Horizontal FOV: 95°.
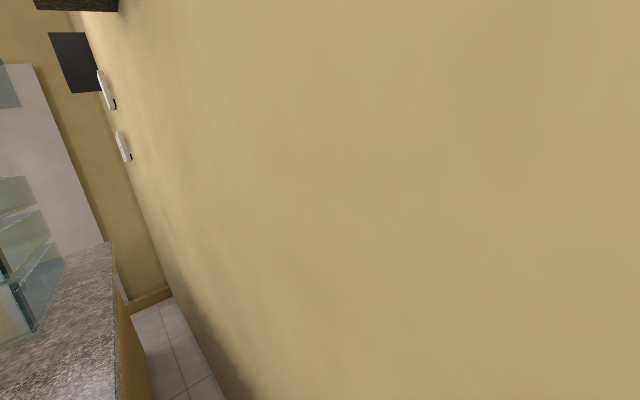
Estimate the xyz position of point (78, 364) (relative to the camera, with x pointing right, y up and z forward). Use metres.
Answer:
(-0.594, -0.405, 0.732)

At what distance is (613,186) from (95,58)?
6.902ft

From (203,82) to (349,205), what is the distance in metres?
0.268

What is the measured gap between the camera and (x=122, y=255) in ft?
8.815

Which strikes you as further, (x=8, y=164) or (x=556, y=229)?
(x=8, y=164)

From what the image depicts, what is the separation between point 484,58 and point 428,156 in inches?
1.80

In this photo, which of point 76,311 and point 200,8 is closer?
point 200,8

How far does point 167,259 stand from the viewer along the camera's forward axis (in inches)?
74.34

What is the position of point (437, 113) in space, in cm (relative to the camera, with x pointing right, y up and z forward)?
(5.2, 3.8, 13.1)

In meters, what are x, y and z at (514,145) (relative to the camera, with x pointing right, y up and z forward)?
(0.072, 0.020, 0.111)

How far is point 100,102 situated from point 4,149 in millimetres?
724

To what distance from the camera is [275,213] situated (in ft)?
1.006

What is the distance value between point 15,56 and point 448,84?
10.727ft

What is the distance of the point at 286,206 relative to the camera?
28.1 centimetres

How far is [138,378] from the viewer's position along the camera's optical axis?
140.7 centimetres

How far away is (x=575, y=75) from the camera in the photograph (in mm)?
91

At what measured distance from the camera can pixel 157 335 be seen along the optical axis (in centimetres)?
227.1

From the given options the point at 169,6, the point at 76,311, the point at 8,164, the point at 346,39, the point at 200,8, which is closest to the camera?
the point at 346,39

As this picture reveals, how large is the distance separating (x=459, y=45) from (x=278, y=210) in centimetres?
21.8

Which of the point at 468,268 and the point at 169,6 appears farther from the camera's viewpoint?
the point at 169,6

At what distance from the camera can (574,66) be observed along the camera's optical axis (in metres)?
0.091

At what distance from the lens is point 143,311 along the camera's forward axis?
8.814 feet

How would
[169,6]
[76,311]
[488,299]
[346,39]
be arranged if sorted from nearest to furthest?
[488,299]
[346,39]
[169,6]
[76,311]
